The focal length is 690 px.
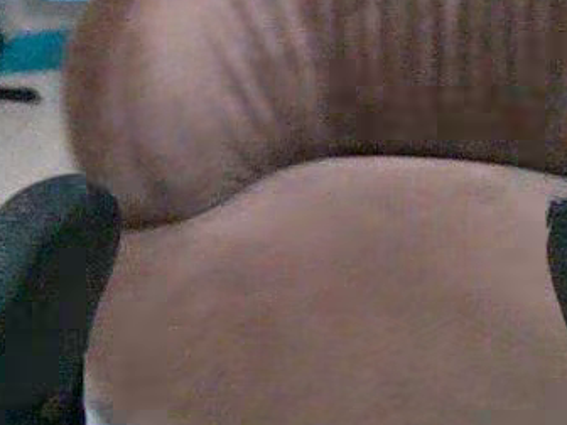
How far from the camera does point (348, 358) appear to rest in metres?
0.611

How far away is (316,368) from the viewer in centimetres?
60.9

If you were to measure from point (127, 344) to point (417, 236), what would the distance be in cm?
31.8

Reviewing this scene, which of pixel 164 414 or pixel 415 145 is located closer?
pixel 164 414

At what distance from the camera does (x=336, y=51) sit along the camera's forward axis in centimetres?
85.1

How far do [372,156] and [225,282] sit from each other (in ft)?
1.015

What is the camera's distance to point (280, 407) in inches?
23.29

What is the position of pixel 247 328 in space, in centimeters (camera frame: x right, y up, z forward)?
(-3.5, -10.8, 65.1)

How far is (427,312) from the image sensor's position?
641 millimetres

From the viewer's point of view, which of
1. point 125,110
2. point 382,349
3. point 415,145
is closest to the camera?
point 382,349

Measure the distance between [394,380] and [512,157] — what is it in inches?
15.49

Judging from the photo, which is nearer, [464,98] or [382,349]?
[382,349]

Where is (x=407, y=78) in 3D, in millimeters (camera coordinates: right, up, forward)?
(154, 167, 847)

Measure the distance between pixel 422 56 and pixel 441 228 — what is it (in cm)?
22.6

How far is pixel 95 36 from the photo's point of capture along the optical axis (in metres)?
0.753

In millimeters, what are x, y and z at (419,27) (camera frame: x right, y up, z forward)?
(165, 225, 824)

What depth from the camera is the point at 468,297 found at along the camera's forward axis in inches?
25.67

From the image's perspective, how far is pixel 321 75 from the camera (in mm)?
862

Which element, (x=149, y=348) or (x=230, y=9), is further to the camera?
(x=230, y=9)

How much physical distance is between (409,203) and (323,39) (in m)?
0.232

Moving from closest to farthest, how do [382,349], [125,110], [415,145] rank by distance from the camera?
[382,349], [125,110], [415,145]

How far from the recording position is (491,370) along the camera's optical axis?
59.0 centimetres

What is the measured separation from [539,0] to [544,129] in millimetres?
153
